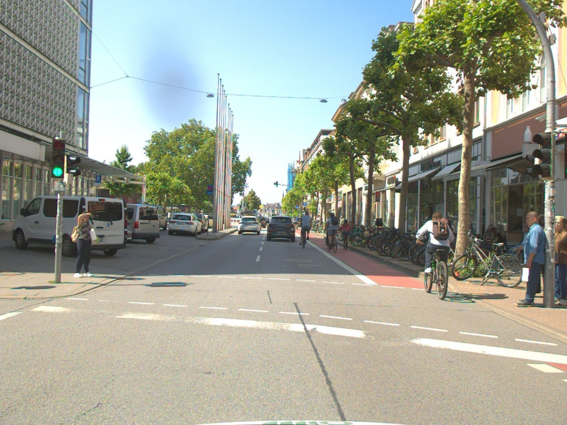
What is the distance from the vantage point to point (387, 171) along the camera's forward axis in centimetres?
4923

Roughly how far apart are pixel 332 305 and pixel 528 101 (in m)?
17.8

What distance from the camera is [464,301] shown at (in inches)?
440

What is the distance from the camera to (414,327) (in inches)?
324

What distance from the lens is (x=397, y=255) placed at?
20839 mm

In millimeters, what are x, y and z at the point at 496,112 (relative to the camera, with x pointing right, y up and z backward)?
(9823, 4396, -26477)

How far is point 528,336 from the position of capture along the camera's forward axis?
316 inches

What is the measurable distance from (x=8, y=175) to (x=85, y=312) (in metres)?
24.6

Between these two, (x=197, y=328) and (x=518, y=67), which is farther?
(x=518, y=67)

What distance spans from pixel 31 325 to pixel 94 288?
14.1 feet

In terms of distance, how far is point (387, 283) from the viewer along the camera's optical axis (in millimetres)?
13848

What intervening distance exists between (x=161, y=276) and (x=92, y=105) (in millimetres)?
27823

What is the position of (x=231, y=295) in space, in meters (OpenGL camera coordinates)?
(-1.01, -1.54, -11.14)

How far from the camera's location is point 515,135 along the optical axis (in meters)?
24.3

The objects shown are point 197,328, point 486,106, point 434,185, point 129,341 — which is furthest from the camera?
point 434,185

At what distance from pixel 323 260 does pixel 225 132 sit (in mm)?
33025

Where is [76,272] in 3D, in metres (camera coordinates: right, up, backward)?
(-4.99, -1.39, -13.77)

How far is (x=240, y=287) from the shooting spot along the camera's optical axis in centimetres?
1234

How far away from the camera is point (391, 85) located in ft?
57.6

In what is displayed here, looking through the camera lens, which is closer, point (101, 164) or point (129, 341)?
point (129, 341)

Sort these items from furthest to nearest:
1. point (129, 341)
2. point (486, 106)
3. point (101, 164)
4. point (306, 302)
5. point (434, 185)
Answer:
point (101, 164) → point (434, 185) → point (486, 106) → point (306, 302) → point (129, 341)

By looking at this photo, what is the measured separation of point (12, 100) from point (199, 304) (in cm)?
2236

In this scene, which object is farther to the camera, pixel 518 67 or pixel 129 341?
pixel 518 67
